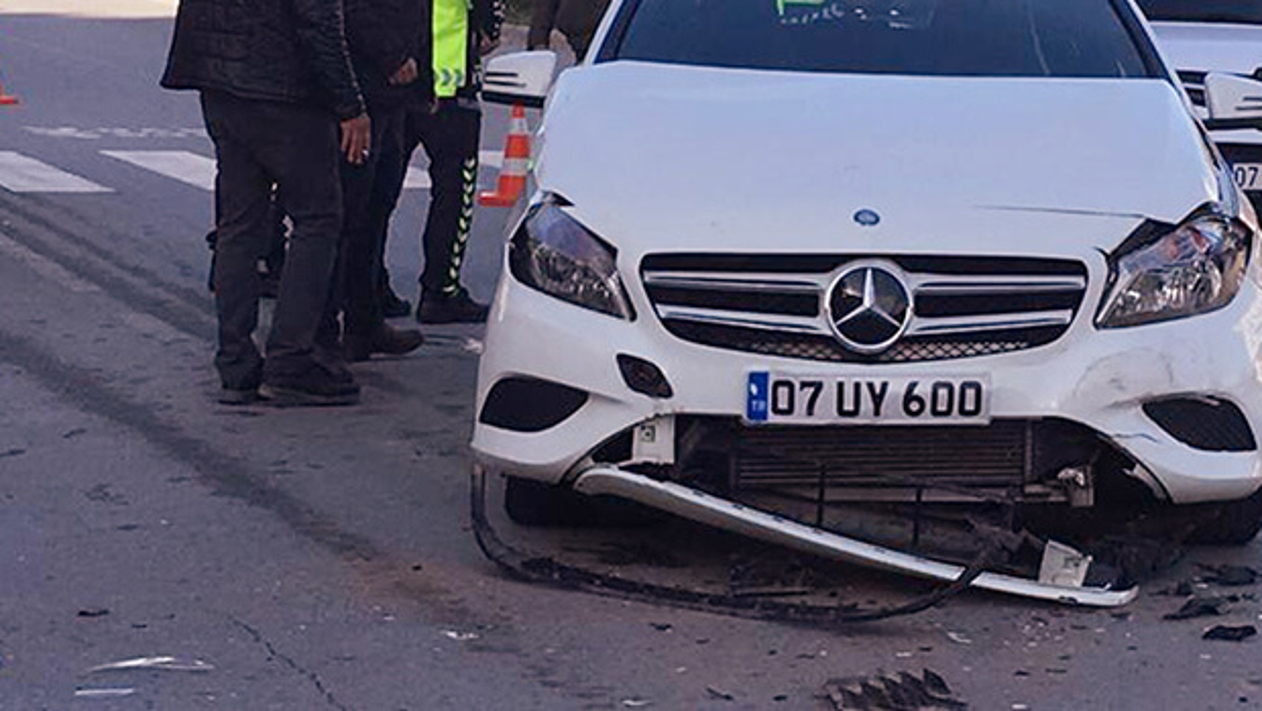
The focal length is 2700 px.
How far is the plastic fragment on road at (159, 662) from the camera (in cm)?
537.9
